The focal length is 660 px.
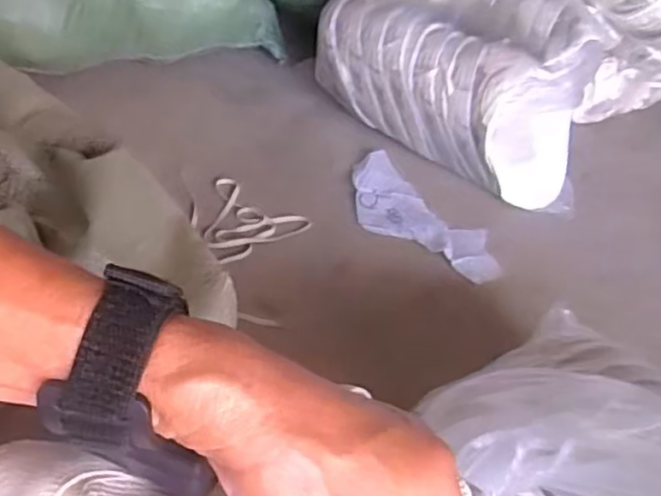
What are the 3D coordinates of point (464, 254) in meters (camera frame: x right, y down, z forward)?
(0.196, 0.010, 0.975)

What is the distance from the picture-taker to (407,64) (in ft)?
3.437

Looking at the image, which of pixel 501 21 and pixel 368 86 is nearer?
pixel 501 21

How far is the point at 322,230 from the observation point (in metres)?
1.015

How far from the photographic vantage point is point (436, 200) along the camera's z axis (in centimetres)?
110.6

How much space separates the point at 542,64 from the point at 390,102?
250 millimetres

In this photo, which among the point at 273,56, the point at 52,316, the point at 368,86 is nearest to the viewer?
the point at 52,316

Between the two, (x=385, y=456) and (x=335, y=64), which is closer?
(x=385, y=456)

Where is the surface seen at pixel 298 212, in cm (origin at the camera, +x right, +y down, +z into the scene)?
(-5.0, -5.5, 103.9)

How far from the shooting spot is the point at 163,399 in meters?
0.198

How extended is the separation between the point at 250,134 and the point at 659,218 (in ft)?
2.230

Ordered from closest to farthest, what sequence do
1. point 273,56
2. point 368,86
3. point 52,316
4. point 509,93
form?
point 52,316, point 509,93, point 368,86, point 273,56

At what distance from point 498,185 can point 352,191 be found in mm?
231

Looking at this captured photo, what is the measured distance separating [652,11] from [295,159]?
0.573 meters

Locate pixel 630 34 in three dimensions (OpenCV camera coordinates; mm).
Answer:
(455, -323, 1031)

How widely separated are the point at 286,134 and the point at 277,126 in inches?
0.97

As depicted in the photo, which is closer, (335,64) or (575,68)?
(575,68)

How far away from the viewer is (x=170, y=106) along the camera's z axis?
1.155 m

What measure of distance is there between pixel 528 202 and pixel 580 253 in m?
0.118

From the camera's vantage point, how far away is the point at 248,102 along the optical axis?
1.226 m

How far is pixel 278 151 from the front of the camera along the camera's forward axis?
114.4 centimetres

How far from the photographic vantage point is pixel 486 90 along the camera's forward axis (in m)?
0.986

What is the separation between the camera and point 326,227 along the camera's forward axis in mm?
1021
